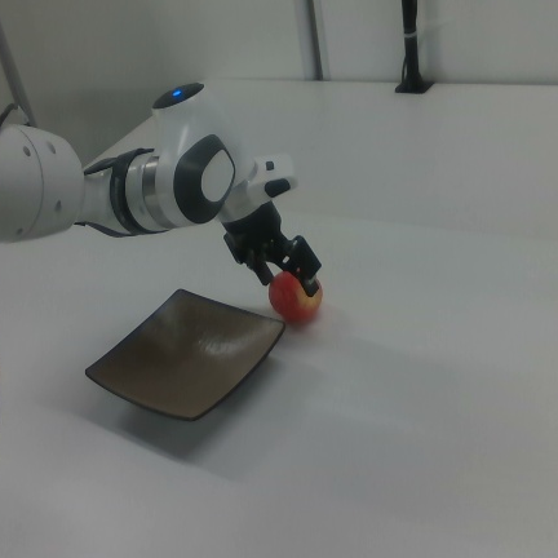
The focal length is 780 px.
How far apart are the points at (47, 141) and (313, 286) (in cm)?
49.1
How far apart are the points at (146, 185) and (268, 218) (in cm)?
20.0
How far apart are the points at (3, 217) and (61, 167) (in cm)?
7.4
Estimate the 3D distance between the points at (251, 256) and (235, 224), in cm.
9.1
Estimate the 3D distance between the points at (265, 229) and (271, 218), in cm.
1.7
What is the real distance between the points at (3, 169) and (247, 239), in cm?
43.8
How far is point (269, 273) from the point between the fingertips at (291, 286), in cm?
4.6
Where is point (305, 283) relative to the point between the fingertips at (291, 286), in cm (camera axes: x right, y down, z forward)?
1.7, -0.6, -5.3
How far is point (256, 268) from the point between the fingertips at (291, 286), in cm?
5.8
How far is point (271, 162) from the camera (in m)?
1.025
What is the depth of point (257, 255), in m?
1.110
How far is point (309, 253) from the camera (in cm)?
105.6
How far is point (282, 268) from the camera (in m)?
1.079
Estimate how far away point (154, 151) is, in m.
0.918
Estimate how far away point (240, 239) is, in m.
1.049
